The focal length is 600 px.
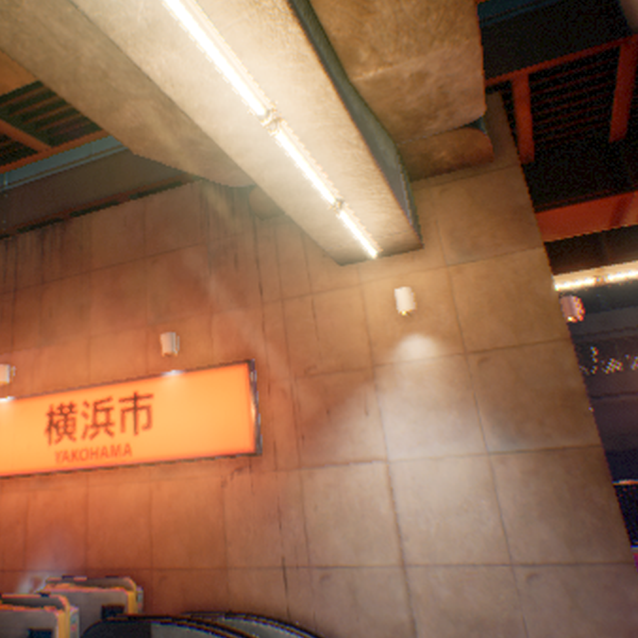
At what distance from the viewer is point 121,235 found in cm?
1302

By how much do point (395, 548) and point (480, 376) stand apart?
2955 millimetres

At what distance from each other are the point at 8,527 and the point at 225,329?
20.6 feet

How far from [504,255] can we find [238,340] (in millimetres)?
4917

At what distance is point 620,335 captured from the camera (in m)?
33.2

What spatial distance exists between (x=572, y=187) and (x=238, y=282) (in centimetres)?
758

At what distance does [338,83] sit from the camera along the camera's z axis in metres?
6.20

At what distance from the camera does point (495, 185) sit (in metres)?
10.8

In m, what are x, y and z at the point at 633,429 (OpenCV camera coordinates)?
(14.45, 4.84, 32.62)

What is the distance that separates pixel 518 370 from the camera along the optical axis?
10.1 meters

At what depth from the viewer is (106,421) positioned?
11952 mm

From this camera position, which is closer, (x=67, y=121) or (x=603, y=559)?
(x=603, y=559)

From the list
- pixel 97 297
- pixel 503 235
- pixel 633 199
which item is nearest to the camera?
pixel 503 235

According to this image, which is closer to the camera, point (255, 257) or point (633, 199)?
point (255, 257)

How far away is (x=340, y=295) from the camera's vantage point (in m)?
11.2

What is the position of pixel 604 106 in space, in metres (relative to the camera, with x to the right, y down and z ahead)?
(5.80, -4.51, 13.22)

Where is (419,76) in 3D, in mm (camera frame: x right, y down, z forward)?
(1175, -2943, 7222)

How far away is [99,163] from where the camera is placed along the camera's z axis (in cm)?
1379

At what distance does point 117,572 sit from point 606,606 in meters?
7.82

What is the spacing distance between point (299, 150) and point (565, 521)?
6482mm

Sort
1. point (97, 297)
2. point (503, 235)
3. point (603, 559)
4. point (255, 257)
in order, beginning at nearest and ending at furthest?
point (603, 559) < point (503, 235) < point (255, 257) < point (97, 297)

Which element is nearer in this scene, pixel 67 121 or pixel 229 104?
pixel 229 104

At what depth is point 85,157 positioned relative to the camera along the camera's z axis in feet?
45.7
